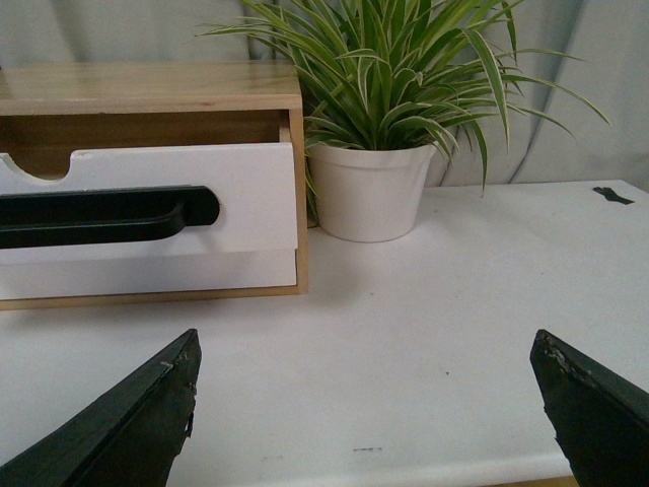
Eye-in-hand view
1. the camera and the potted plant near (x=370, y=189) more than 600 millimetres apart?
no
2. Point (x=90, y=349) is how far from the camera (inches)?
about 15.0 inches
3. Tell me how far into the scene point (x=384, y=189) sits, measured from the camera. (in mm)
about 496 millimetres
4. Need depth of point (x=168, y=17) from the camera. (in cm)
about 51.8 centimetres
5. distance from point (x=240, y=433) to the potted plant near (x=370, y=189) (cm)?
about 30.9 centimetres
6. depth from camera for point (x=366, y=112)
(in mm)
about 470 millimetres
